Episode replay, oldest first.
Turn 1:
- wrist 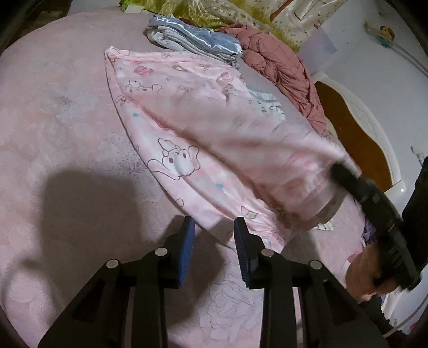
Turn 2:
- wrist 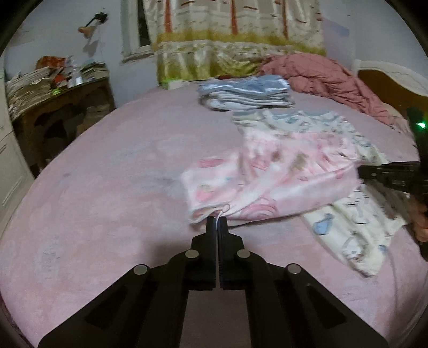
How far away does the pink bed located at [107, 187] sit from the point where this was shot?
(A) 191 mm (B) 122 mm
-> (A) 191 mm
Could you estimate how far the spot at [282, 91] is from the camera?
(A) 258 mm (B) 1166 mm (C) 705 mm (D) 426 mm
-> (D) 426 mm
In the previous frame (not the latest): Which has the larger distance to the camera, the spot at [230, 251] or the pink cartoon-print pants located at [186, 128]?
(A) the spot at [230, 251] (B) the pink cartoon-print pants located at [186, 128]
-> (B) the pink cartoon-print pants located at [186, 128]
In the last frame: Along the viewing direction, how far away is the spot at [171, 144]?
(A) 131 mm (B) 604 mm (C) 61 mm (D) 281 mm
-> (D) 281 mm
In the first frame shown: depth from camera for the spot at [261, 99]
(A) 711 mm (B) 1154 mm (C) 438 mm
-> (C) 438 mm
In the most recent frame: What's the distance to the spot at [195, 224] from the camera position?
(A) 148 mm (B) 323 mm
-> (A) 148 mm
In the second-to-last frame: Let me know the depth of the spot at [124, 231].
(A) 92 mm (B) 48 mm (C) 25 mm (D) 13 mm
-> (A) 92 mm
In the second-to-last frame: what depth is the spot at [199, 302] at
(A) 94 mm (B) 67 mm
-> (A) 94 mm
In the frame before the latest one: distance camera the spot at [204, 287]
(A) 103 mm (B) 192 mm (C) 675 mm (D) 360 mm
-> (A) 103 mm
